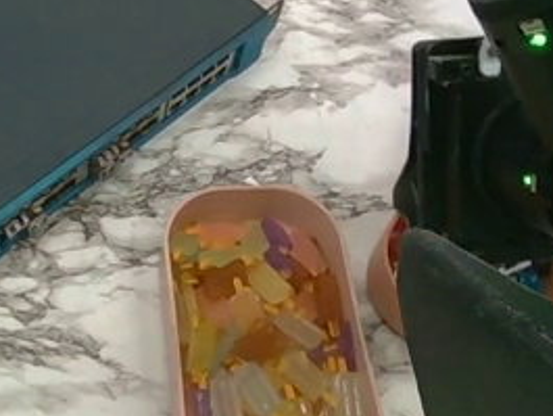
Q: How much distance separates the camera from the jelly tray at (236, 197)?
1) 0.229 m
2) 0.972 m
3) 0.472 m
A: 3
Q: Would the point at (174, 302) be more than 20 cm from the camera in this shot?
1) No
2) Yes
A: 2
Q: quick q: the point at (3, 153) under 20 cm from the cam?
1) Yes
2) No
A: 2
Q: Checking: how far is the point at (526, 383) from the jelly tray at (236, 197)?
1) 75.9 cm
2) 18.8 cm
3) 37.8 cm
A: 3
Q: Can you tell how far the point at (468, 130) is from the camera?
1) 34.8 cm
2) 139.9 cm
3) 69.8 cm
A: 1
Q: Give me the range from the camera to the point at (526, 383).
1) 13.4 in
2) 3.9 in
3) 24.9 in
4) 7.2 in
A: 2
